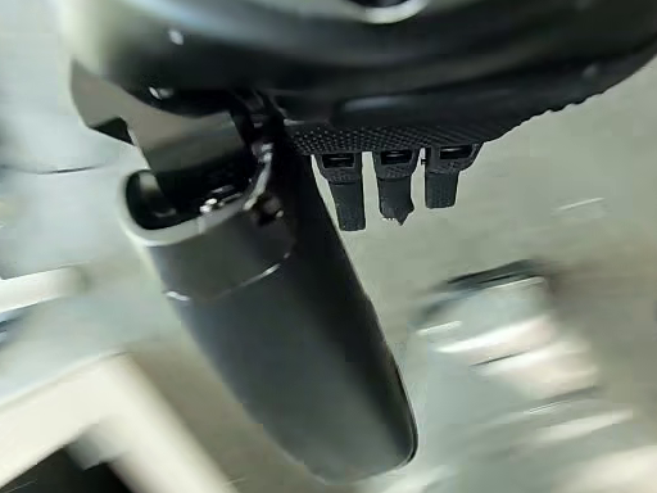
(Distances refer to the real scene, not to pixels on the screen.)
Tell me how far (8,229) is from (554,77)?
3.502 feet

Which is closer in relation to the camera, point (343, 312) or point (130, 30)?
point (130, 30)

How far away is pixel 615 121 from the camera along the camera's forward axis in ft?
1.797

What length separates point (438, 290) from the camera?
0.641m

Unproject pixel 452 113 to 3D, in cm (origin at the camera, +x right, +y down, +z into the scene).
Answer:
(2.0, -2.1, 6.1)

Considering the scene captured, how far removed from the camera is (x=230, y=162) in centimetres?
6.3

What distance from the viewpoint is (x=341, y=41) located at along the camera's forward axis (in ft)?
0.159

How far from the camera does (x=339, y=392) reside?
0.086 m

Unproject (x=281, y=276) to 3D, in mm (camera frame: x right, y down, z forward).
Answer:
(-8, 5, 69)

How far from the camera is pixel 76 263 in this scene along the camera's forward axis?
0.828 meters

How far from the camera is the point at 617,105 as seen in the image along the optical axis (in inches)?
21.41

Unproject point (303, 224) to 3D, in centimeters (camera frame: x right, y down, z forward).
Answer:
(-0.4, -0.4, 7.0)

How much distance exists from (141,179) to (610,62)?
0.075 meters

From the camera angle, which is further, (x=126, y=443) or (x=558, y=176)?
(x=126, y=443)

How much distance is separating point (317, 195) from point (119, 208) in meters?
0.034

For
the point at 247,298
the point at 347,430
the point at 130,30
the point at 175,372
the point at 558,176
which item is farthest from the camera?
the point at 175,372

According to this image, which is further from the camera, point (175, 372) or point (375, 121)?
point (175, 372)

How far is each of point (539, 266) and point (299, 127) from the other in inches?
24.93

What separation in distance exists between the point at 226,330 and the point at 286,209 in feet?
0.085

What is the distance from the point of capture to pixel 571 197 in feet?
1.887

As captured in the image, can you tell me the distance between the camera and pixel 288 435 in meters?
0.093

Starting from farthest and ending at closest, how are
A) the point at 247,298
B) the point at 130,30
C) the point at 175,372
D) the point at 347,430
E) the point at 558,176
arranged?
the point at 175,372, the point at 558,176, the point at 347,430, the point at 247,298, the point at 130,30

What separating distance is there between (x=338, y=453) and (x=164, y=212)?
73 mm
